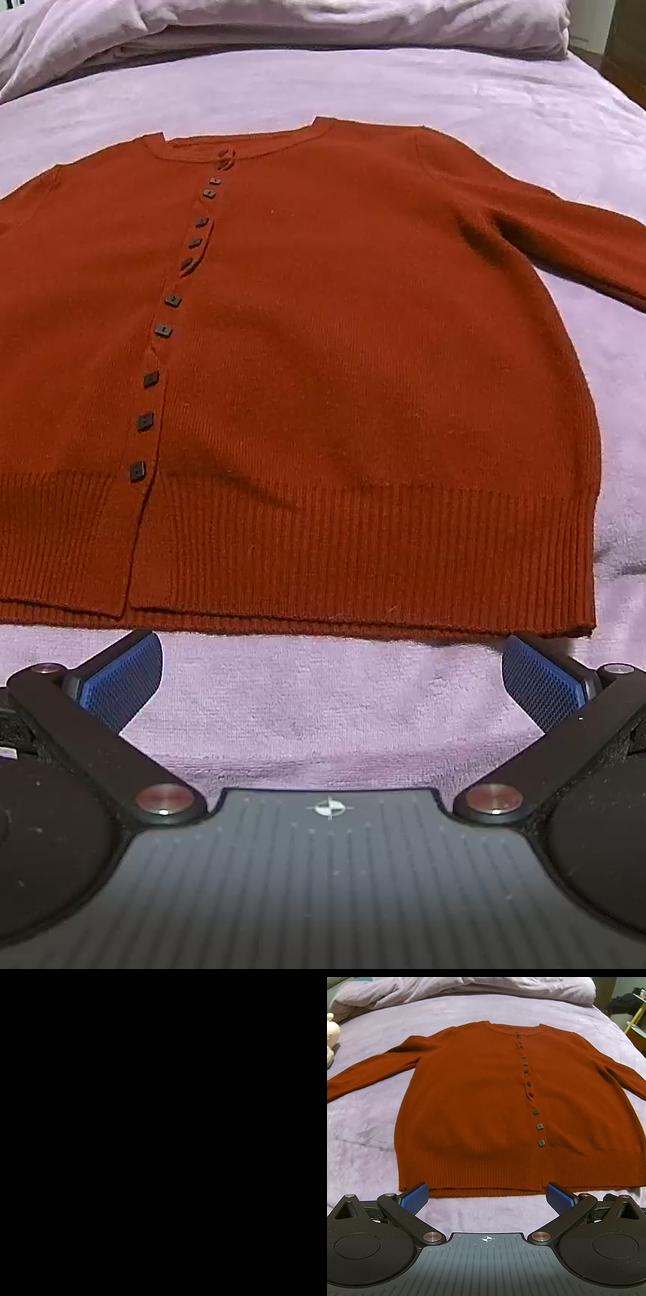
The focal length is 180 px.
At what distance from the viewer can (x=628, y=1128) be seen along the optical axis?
11.61 inches

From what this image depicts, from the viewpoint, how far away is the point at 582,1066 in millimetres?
396

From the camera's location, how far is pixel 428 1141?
0.924 feet

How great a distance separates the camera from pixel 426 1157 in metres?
0.269

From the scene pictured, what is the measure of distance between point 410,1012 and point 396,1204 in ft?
2.819

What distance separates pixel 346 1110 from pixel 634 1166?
606mm

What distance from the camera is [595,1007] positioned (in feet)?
2.530

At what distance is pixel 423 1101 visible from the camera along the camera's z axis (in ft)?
1.059

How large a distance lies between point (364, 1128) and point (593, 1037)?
2.415 feet

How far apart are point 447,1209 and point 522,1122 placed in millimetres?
180

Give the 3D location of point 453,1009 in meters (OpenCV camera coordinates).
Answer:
(-0.132, -0.514, 0.604)

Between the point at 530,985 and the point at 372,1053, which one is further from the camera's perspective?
the point at 530,985

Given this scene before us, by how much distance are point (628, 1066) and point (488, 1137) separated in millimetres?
498

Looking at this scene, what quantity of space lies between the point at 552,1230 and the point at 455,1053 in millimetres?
429

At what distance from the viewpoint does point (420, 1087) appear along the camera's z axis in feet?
1.123

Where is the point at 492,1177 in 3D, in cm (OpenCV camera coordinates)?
(0.8, 5.9, 26.2)

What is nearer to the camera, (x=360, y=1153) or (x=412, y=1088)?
(x=360, y=1153)

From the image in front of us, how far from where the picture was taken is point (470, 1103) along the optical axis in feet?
1.045

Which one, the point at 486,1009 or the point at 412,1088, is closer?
the point at 412,1088

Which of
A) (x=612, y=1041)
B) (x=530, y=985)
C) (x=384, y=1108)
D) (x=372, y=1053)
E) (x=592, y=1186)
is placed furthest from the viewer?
(x=530, y=985)

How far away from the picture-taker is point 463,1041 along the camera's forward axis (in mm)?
442

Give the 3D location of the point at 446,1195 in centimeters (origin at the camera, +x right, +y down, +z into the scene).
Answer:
(-5.8, 8.5, 25.1)

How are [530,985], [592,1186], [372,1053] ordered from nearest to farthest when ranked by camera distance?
[592,1186] → [372,1053] → [530,985]
